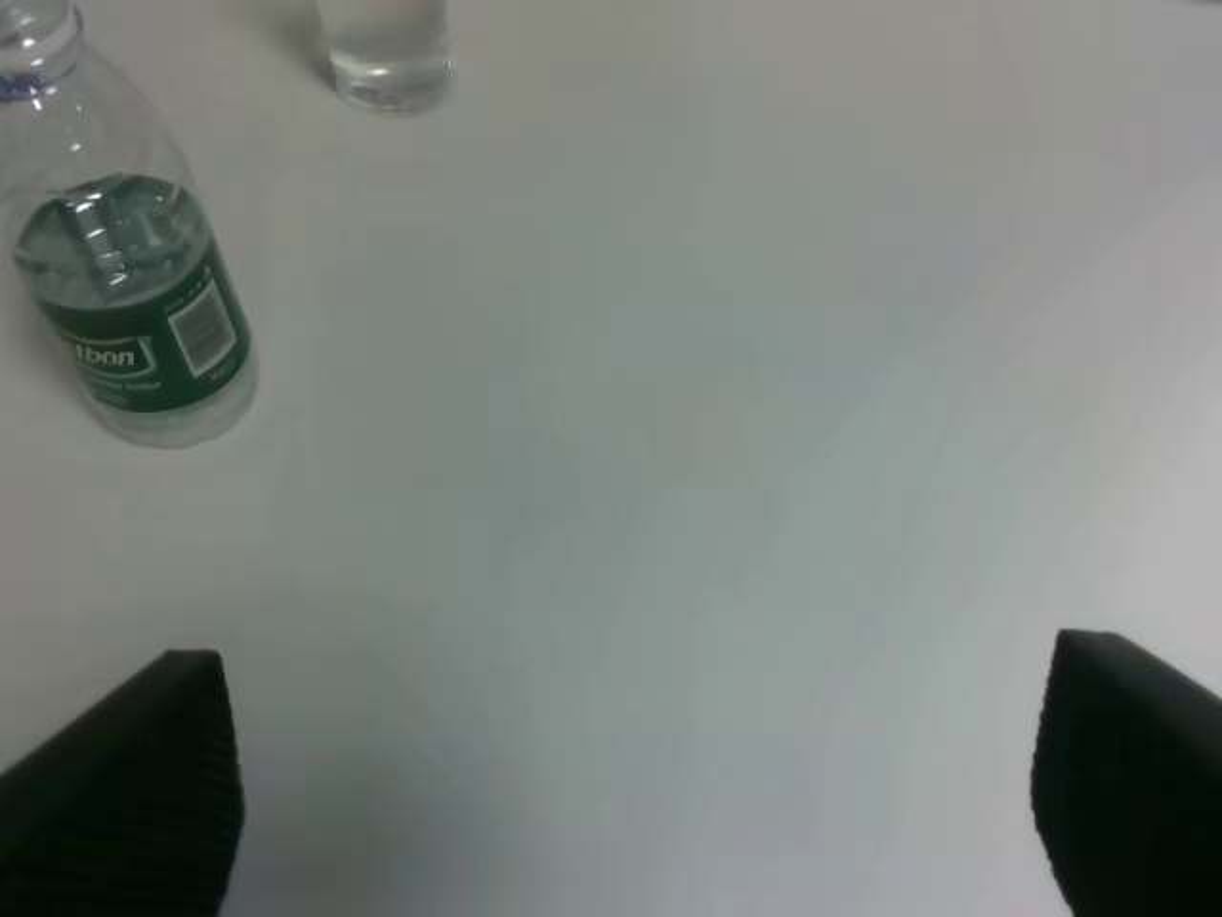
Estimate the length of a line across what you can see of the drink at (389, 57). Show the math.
Physical size ≈ 5.1 cm
Edges: (331, 57), (447, 57)
Size in pixels = 447 - 331 = 116 px
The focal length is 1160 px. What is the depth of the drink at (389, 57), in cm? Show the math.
Depth = focal length * physical size / size in pixels = 1160 * 5.1 / 116 = 51.0 cm
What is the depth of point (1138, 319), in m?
0.493
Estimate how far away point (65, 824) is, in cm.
8.5
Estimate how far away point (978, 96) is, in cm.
57.9
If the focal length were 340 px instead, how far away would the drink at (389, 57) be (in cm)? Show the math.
Depth = focal length * physical size / size in pixels = 340 * 5.1 / 116 = 14.9 cm
